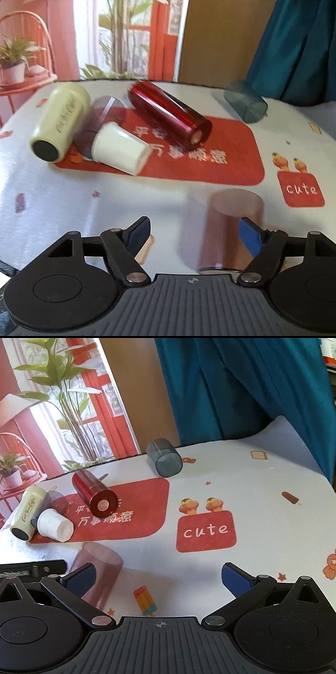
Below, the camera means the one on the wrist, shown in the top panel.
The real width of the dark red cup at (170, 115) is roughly 2.3 inches.
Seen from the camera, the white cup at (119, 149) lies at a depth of 9.5 inches.
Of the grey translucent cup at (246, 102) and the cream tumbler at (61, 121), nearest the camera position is the cream tumbler.
